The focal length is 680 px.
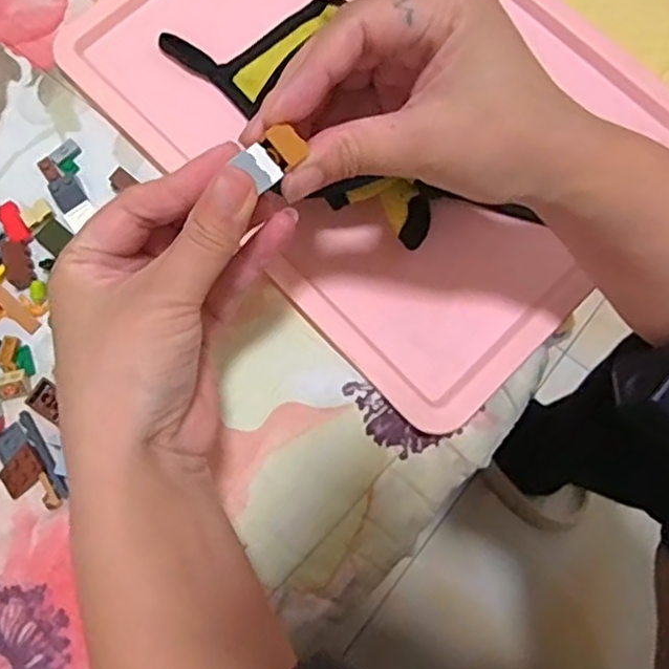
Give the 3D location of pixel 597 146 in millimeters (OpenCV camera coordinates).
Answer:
(96, -69, 259)

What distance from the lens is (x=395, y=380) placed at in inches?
13.55

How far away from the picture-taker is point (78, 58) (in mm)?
364

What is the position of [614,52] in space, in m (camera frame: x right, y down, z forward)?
(0.156, -0.159, 0.395)

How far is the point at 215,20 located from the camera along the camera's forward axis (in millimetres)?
380

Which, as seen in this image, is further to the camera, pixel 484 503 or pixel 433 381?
pixel 484 503

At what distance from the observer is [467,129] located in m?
0.245

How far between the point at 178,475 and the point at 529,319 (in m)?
0.203

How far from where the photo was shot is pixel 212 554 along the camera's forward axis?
241 mm

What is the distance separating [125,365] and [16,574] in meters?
0.159

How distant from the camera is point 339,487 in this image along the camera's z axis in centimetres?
34.1

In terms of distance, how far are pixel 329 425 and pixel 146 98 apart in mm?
207

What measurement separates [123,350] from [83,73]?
0.220 m

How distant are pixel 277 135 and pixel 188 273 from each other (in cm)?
6.0

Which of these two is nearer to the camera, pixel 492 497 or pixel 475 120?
pixel 475 120

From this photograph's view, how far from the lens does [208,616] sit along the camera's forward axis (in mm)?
232

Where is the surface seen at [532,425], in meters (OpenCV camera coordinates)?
(0.209, 0.096, 0.764)

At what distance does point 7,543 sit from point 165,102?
0.244 meters

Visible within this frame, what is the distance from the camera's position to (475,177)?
25.5 cm

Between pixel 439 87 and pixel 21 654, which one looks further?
pixel 21 654

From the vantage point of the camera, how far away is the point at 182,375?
0.769 feet

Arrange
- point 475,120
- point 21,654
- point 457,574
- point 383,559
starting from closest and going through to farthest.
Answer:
point 475,120 < point 21,654 < point 383,559 < point 457,574

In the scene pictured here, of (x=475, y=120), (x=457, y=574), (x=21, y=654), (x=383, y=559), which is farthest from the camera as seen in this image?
(x=457, y=574)
